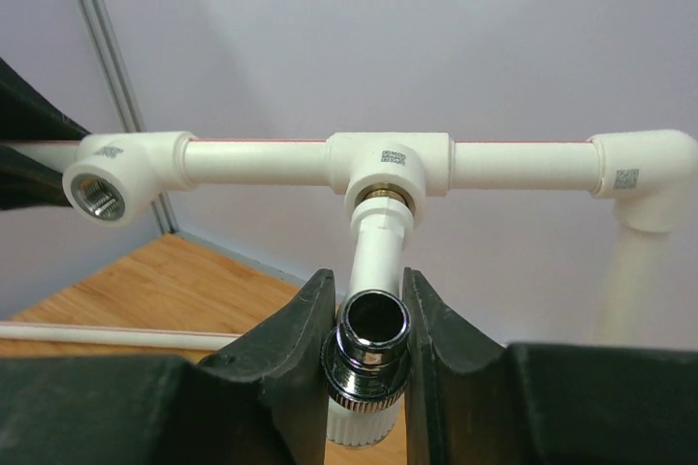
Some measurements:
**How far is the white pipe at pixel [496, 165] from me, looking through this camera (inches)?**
7.7 in.

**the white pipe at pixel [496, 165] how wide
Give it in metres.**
0.022 m.

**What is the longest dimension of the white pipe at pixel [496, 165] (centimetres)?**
6.6 cm.

